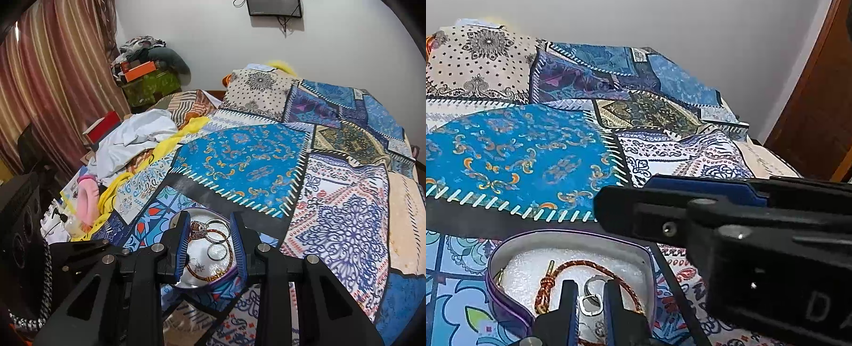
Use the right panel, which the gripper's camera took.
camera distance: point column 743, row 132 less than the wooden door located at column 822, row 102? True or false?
true
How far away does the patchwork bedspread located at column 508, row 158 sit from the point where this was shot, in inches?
10.1 inches
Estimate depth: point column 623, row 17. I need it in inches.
54.5 inches
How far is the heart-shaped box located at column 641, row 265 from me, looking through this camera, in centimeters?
17.9 centimeters
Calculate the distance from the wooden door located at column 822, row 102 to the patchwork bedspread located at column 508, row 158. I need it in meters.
2.162 meters
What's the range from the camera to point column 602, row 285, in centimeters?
16.2 centimeters
